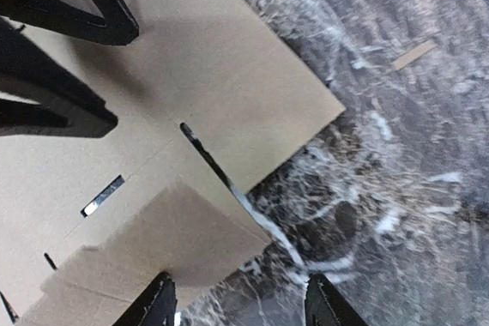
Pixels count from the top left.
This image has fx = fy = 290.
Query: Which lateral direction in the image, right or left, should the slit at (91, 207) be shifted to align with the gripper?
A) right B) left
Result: A)
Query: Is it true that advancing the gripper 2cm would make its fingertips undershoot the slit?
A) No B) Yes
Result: B)
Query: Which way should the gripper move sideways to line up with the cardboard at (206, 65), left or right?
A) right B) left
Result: B)
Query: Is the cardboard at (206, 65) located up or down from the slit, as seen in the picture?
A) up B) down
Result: A)
